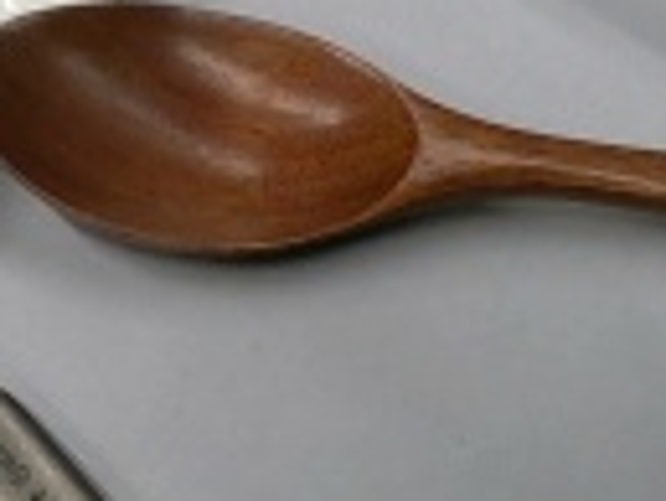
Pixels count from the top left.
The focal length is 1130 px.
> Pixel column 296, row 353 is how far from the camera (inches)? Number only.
5.9
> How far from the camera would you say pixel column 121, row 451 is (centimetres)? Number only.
14.1
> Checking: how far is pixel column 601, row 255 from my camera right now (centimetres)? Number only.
16.0
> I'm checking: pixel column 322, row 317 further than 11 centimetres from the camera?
yes
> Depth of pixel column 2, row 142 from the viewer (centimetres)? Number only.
15.1
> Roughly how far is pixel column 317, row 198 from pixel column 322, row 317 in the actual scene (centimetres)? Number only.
1.6
